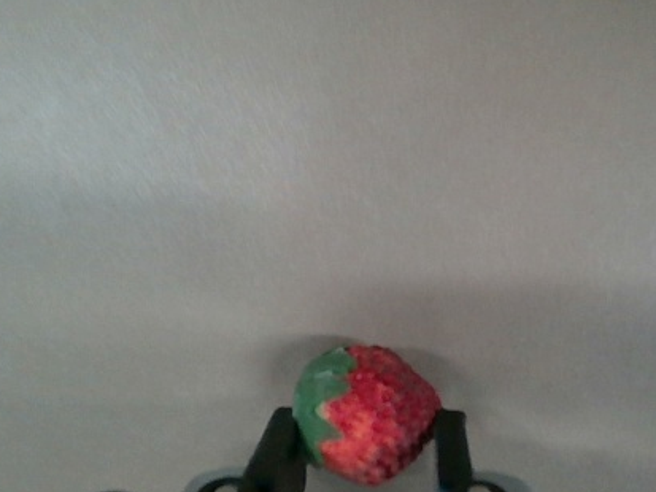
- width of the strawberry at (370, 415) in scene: 3.5 centimetres.
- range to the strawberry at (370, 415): 14.5 centimetres.
